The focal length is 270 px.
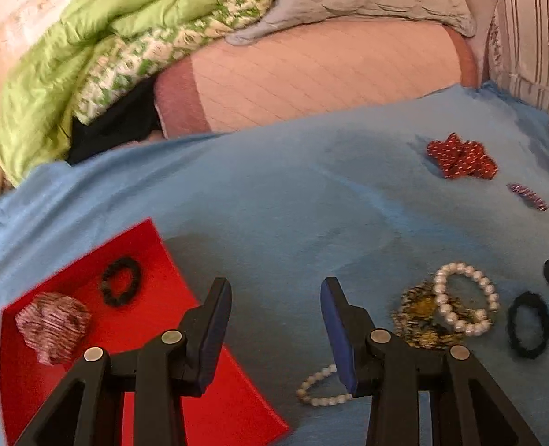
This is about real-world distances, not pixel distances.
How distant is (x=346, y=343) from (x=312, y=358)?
4.38 inches

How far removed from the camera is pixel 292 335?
7.40 inches

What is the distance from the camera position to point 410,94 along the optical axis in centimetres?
50.7

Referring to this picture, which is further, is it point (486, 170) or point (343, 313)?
point (486, 170)

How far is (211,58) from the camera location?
1.450 feet

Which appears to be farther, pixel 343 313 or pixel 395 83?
pixel 395 83

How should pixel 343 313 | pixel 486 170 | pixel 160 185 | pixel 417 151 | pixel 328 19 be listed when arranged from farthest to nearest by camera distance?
pixel 328 19
pixel 160 185
pixel 417 151
pixel 486 170
pixel 343 313

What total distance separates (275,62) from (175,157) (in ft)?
0.853

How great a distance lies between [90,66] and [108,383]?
25.56 inches

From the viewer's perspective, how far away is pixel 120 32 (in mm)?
403

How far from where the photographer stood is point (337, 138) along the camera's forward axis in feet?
1.293

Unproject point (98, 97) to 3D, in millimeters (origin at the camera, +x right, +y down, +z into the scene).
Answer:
(-366, -256, 430)

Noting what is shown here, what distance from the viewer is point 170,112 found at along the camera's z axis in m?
0.492

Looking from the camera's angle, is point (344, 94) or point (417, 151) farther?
point (344, 94)

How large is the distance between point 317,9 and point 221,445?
0.637m

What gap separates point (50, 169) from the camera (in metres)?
0.418

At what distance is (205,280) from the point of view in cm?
23.9

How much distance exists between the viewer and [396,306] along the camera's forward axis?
0.188 meters

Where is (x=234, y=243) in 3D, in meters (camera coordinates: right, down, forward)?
(-0.040, 0.020, 0.268)

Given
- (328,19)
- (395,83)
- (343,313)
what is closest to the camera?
(343,313)

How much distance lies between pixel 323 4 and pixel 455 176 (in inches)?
16.29

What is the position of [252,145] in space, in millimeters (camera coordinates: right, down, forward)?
(-35, -123, 421)

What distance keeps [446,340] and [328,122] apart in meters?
0.394
